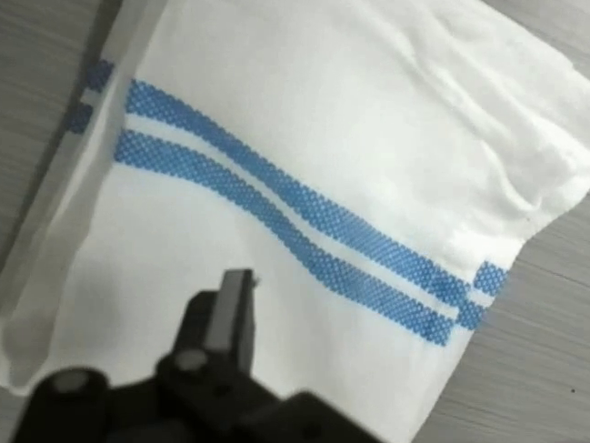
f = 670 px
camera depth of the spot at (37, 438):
9.4 cm
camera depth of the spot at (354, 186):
20.0 cm
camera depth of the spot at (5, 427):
23.8 cm
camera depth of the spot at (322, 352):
21.8 cm
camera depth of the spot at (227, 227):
20.7 cm
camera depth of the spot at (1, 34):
19.2 cm
